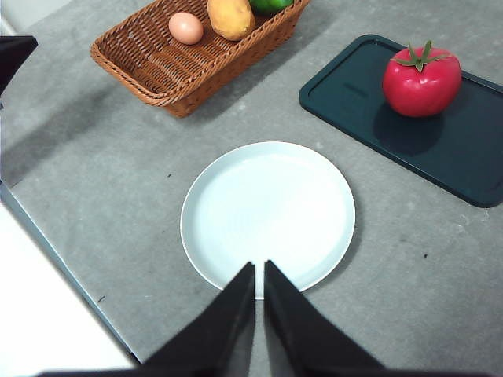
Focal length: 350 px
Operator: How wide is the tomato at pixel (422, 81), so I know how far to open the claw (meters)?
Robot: That'd be about 0.080 m.
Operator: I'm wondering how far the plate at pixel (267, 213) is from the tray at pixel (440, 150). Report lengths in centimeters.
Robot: About 20.5 cm apart.
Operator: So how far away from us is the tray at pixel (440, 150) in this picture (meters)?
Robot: 0.397 m from the camera.
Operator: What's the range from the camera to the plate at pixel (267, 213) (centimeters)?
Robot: Approximately 39.0 cm.
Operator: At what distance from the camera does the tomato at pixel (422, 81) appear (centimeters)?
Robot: Somewhere near 37.6 cm.
